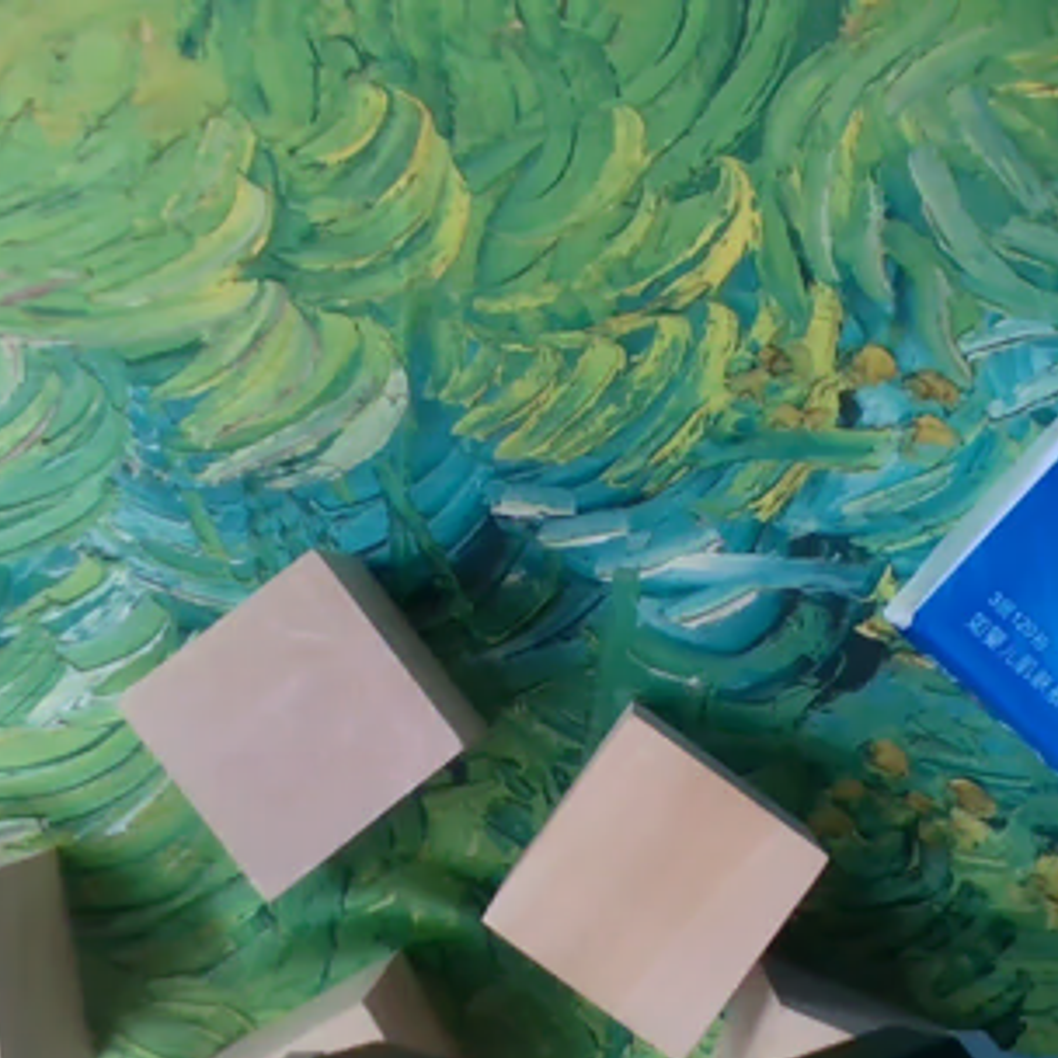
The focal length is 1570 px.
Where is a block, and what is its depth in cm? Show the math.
Location: (301, 715)
Edge pixels: (224, 616), (379, 817)
Apparent size = sqrt((379 - 224)**2 + (817 - 616)**2) = 254 px
True size ~ 5.9 cm
Distance = focal length * true size / apparent size = 1570 * 5.9 / 254 = 36.5 cm
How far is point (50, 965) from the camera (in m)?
0.403
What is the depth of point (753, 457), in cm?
42.5
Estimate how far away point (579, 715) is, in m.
0.423
